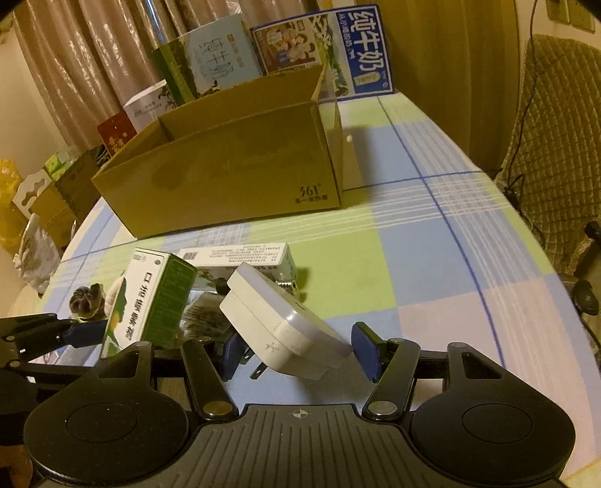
[INFO] range offset point column 86, row 212 behind point column 134, row 225 (centimeters): 67.2
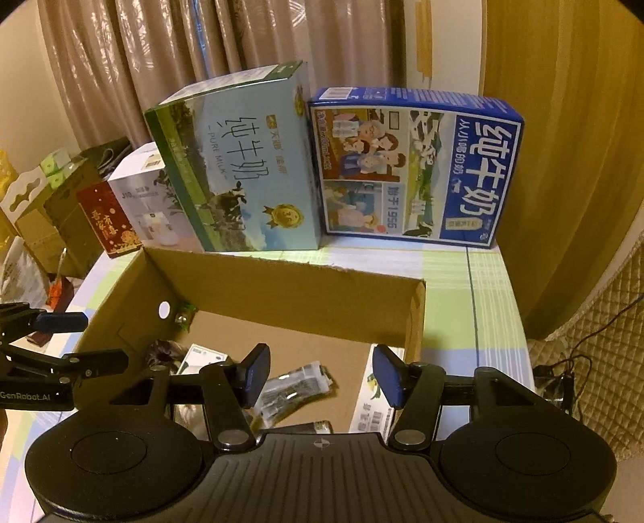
[INFO] range offset point column 376, row 82 behind point column 285, row 345 (centimeters): 66.5
